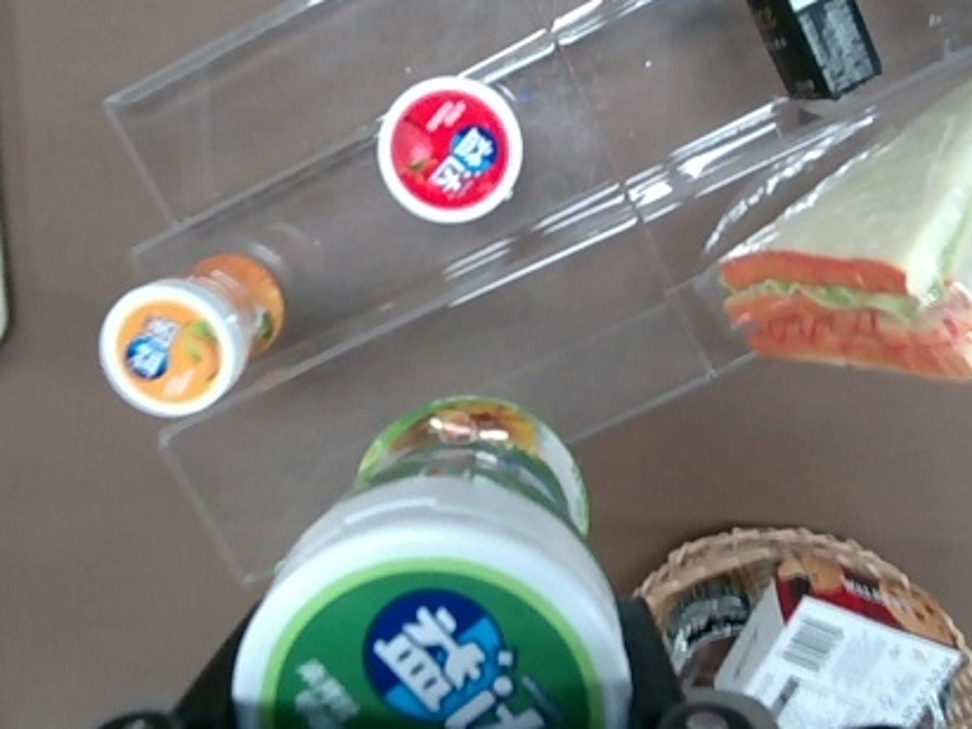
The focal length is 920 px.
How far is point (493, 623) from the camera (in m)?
0.116
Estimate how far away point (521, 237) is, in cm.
52.1
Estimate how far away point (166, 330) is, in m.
0.365
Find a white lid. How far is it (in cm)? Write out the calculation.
Pixel: (159, 365)
Endpoints: (122, 397), (222, 296)
Size in pixels = √((222 − 122)² + (397 − 296)²) = 142 px
True size ≈ 5.9 cm
Depth = focal length × true size ÷ size in pixels = 920 × 5.9 ÷ 142 = 38.2 cm
